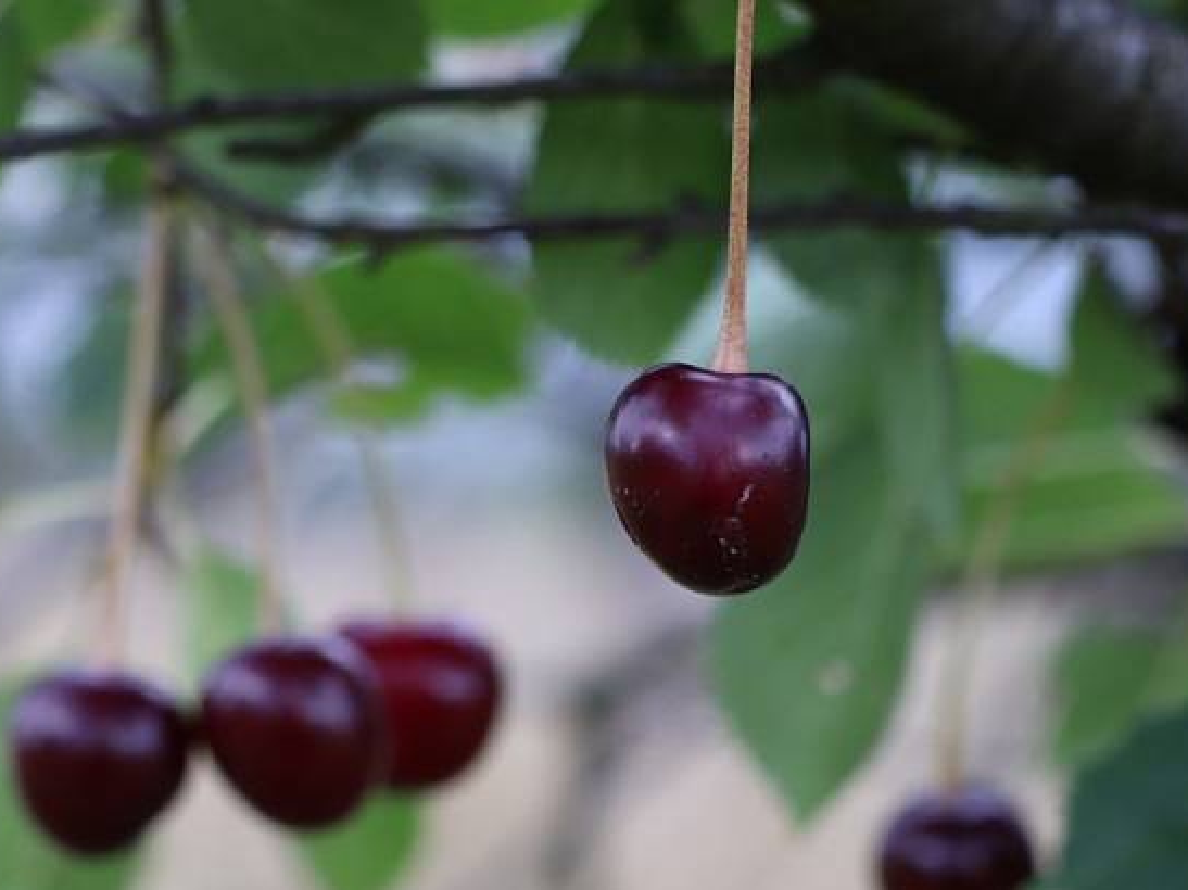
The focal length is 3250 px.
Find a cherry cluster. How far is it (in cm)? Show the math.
Position in the image: (257, 730)
Opposite edges: (14, 773), (500, 691)
Apparent size = sqrt((500 - 14)**2 + (773 - 691)**2) = 493 px
Actual size ~ 5.7 cm
Distance from the camera = focal length * actual size / apparent size = 3250 * 5.7 / 493 = 37.6 cm
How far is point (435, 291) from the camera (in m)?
0.430
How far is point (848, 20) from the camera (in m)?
0.308
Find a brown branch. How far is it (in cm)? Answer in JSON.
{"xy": [266, 107], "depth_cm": 31.6}
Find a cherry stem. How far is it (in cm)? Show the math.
Position in the image: (135, 428)
Opposite edges: (109, 663), (161, 194)
Apparent size = sqrt((161 - 109)**2 + (663 - 194)**2) = 472 px
Actual size ~ 5.5 cm
Distance from the camera = focal length * actual size / apparent size = 3250 * 5.5 / 472 = 37.9 cm
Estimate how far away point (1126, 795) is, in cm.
35.4
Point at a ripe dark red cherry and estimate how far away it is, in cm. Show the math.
Position in the image: (711, 474)
Opposite edges: (670, 363), (752, 589)
Apparent size = sqrt((752 - 670)**2 + (589 - 363)**2) = 240 px
Actual size ~ 1.9 cm
Distance from the camera = focal length * actual size / apparent size = 3250 * 1.9 / 240 = 25.7 cm
